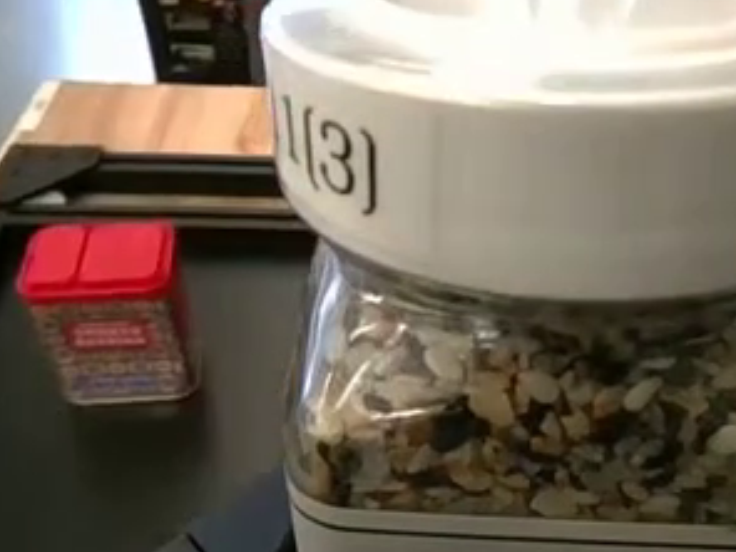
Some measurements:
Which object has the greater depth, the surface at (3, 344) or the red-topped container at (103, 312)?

The surface at (3, 344)

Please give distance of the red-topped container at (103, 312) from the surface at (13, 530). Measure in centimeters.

10.7 centimeters

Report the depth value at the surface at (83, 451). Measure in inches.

15.8 inches

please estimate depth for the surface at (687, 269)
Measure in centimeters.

4.9 centimeters

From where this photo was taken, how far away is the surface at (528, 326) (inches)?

2.2 inches

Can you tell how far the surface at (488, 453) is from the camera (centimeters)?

5.9 centimeters

